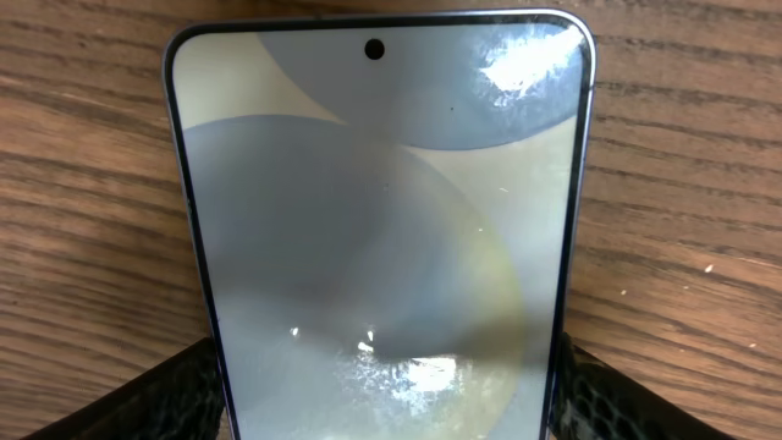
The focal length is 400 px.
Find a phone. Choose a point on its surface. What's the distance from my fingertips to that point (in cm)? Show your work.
Where the fingertips would meet: pixel (388, 361), depth ≈ 9.5 cm
Phone: pixel (381, 132), depth ≈ 6.8 cm
Ahead = object depth - fingertip depth = 6.8 - 9.5 = -2.7 cm
Right of the fingertips ≈ -0.1 cm
Down from the fingertips ≈ -4.9 cm
Straight-line distance = √(ahead² + right² + down²) = √((-2.7)² + (-0.1)² + (-4.9)²) = 5.6 cm
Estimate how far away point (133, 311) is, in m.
0.093
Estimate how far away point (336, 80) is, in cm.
6.6
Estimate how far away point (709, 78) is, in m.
0.076
